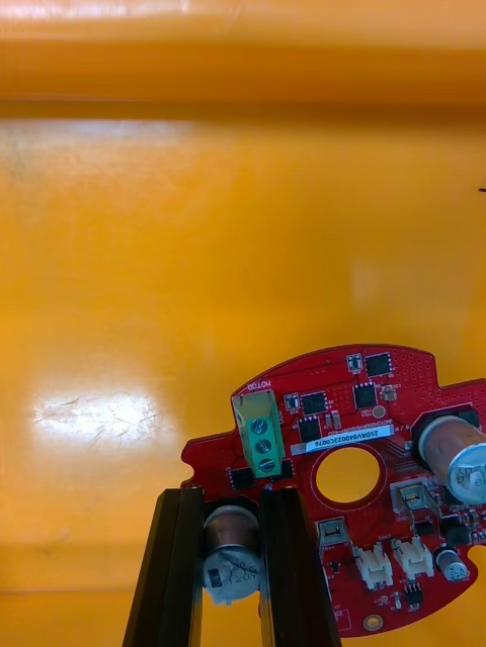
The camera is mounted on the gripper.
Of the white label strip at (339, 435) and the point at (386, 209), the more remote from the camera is the point at (386, 209).
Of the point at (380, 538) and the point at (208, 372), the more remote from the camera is the point at (208, 372).
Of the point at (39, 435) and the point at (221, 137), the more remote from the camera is the point at (39, 435).
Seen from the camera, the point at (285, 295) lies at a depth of 168 mm.
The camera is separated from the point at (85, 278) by 162 mm.
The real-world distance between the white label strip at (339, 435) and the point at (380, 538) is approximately 36 mm.
